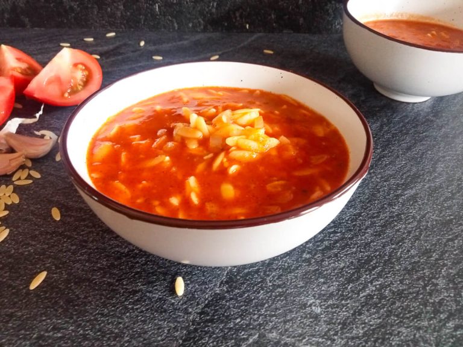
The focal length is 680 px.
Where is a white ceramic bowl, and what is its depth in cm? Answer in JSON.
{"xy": [214, 232], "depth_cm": 27.8}
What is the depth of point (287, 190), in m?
0.325
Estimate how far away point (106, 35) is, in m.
0.556
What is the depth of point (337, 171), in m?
0.338
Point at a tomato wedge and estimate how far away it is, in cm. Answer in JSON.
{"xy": [66, 79], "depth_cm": 45.1}
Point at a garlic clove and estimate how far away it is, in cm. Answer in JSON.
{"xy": [30, 144], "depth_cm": 39.9}
